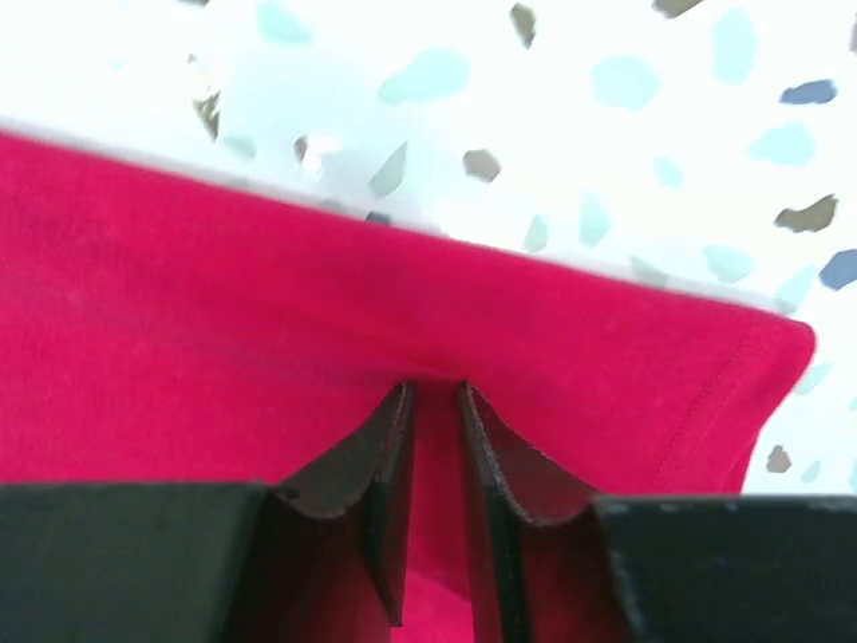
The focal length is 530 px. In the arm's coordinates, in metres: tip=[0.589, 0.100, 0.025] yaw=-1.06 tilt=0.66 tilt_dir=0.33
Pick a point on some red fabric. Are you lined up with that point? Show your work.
Red fabric: at (197, 331)
Spot straight below the gripper: (433, 390)
Error right in the picture ≈ -0.064 m
Error up in the picture ≈ 0.020 m
Picture right, in the arm's axes = (cos(yaw), sin(yaw)) = (cos(-1.06), sin(-1.06)) = (0.489, -0.872)
Picture up, in the arm's axes = (-sin(yaw), cos(yaw)) = (0.872, 0.489)
Move = error right × picture right + error up × picture up = -0.064 × (0.489, -0.872) + 0.020 × (0.872, 0.489) = (-0.014, 0.066) m
Target = tip + move = (0.589, 0.100) + (-0.014, 0.066) = (0.575, 0.166) m
Length of the move = √((-0.014)² + 0.066²) = 0.067 m
Lined up (within 0.02 m)? 0.067 ≥ 0.02, so no
